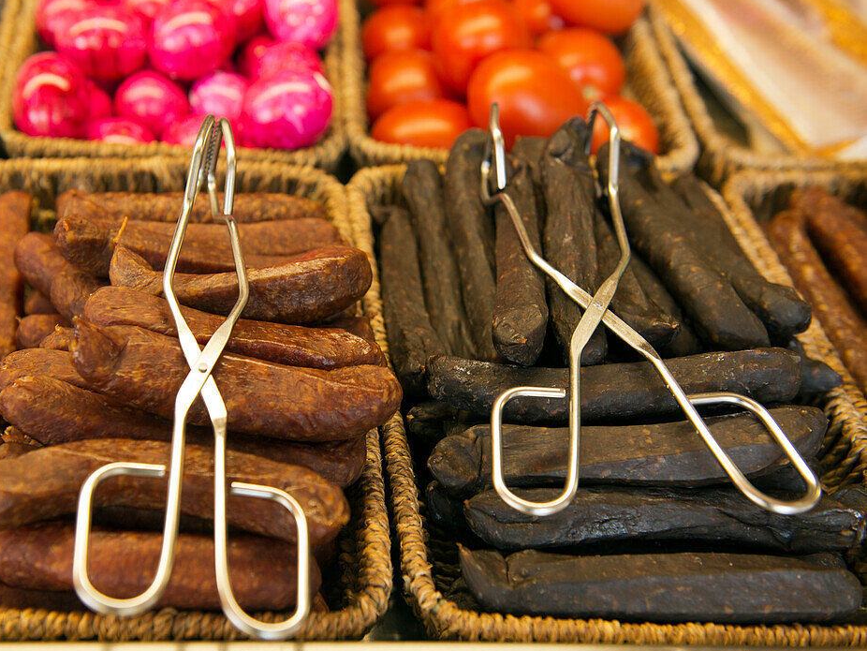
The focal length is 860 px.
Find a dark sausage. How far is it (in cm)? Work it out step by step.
Location: (617, 382)
Endpoints: (432, 392), (799, 377)
Size in pixels = √((799 - 432)² + (392 - 377)²) = 367 px
Actual size ≈ 16.9 cm
Depth = focal length × actual size / size in pixels = 860 × 16.9 / 367 = 39.6 cm
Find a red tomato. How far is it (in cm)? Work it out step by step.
Location: (523, 94)
Endpoints: (469, 84), (584, 103)
Size in pixels = √((584 - 469)² + (103 - 84)²) = 117 px
Actual size ≈ 8.1 cm
Depth = focal length × actual size / size in pixels = 860 × 8.1 / 117 = 59.5 cm
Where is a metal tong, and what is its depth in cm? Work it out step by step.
Location: (180, 417)
Endpoints: (209, 115), (226, 614)
Size in pixels = √((226 - 209)² + (614 - 115)²) = 499 px
Actual size ≈ 18.6 cm
Depth = focal length × actual size / size in pixels = 860 × 18.6 / 499 = 32.1 cm
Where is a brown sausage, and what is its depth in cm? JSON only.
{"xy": [76, 461], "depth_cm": 33.0}
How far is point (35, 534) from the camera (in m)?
0.336
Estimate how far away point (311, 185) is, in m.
0.561
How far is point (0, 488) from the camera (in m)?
0.317
